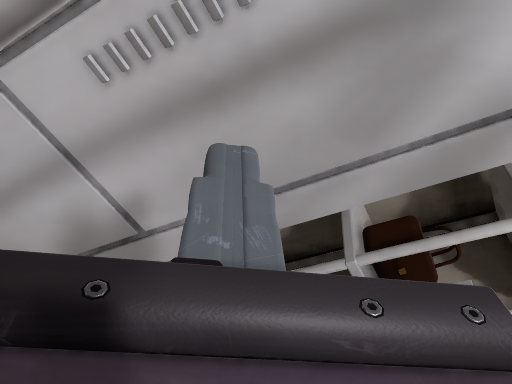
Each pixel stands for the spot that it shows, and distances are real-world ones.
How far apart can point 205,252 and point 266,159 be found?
0.356 meters

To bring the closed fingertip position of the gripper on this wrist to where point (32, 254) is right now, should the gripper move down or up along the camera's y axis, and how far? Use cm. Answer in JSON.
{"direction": "down", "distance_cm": 2.3}

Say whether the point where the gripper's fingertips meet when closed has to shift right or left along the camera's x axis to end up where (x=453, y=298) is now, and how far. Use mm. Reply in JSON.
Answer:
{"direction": "right", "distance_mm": 51}

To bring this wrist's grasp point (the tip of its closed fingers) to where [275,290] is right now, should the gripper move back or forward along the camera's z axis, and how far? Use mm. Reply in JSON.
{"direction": "back", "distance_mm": 89}

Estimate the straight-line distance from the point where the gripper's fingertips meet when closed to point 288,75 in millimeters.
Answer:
245

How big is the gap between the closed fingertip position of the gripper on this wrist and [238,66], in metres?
0.245

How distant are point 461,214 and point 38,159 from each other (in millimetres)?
1300

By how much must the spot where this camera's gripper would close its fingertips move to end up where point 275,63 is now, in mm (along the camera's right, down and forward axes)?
(29, -113, 212)

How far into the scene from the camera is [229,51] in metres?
0.373

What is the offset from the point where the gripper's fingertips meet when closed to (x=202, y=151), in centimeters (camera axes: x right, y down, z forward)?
(-5.2, -3.6, 29.0)

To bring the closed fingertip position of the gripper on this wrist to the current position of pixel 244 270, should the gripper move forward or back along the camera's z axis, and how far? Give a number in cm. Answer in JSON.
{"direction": "back", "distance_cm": 8.6}

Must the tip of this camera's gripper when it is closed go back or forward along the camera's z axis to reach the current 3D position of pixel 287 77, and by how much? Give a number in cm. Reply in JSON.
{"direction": "forward", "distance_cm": 22.0}

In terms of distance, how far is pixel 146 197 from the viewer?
51.2cm

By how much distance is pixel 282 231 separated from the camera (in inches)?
58.69

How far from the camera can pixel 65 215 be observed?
0.553 meters

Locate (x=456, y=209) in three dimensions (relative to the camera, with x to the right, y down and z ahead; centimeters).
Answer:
(68.2, 5.9, 132.6)

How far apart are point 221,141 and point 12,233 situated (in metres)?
0.384

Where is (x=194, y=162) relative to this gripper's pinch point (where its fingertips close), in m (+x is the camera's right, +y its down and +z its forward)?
(-0.063, -0.024, 0.302)

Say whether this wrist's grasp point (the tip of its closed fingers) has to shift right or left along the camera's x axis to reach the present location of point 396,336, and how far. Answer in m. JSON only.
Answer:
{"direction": "right", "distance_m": 0.035}

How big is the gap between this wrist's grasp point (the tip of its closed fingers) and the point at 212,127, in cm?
27.6
